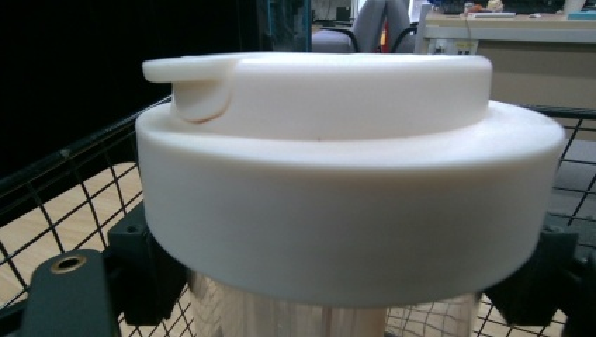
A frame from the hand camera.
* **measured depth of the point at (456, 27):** 113.9 centimetres
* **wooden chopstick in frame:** no
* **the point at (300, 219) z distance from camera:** 4.5 centimetres
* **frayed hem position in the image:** not in this picture
